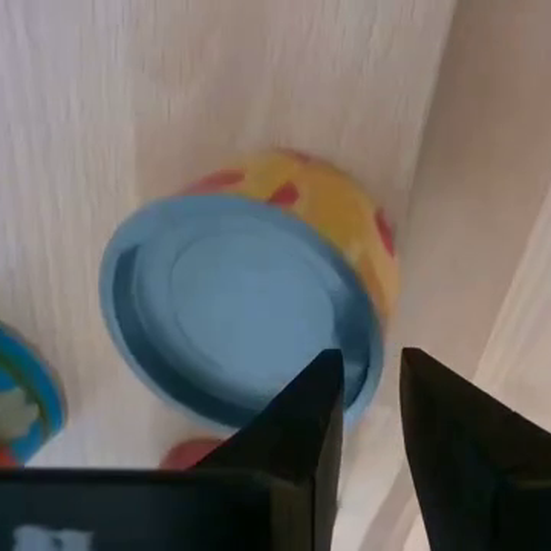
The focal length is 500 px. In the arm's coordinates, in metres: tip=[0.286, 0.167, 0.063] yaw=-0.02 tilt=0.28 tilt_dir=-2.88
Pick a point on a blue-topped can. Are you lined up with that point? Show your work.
Blue-topped can: pixel (242, 325)
Where the gripper would land: (406, 256)
Offset right in the picture ~ -0.035 m
Offset up in the picture ~ 0.000 m
Picture right, in the arm's axes = (cos(yaw), sin(yaw)) = (cos(-0.02), sin(-0.02)) = (1.000, -0.020)
Picture up, in the arm's axes = (-sin(yaw), cos(yaw)) = (0.020, 1.000)
Move = offset right * picture right + offset up * picture up = -0.035 * (1.000, -0.020) + 0.000 * (0.020, 1.000) = (-0.035, 0.001) m
Goal = tip + move = (0.286, 0.167) + (-0.035, 0.001) = (0.251, 0.168) m
Length of the move = sqrt((-0.035)**2 + 0.001**2) = 0.035 m
Lined up (within 0.02 m)? 0.035 >= 0.02, so no
